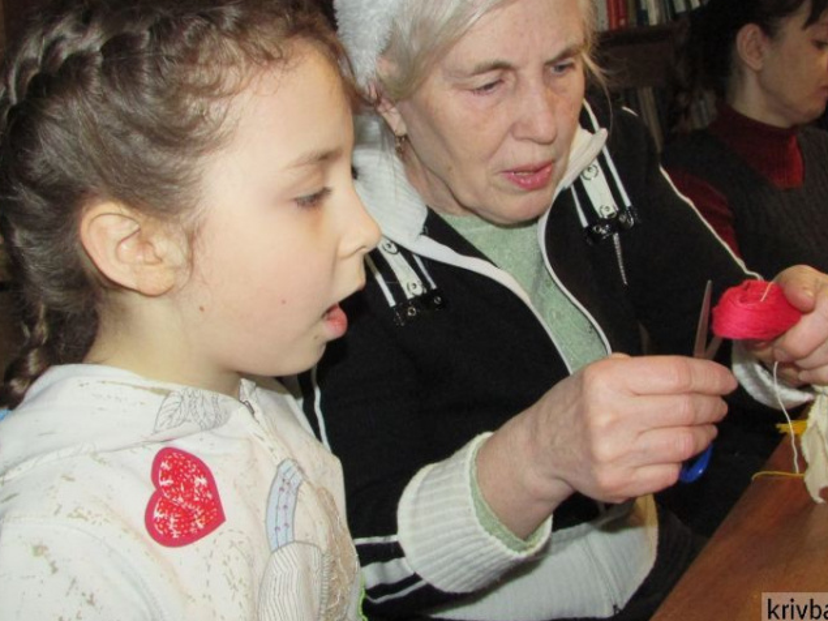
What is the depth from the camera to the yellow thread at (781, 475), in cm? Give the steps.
Edges: (753, 475), (803, 475)
Real size parallel to the image plane ~ 6.0 cm
Size in pixels = 803 - 753 = 50 px
Focal length ~ 810 px
Distance from the camera = focal length * real size / size in pixels = 810 * 6.0 / 50 = 97.2 cm
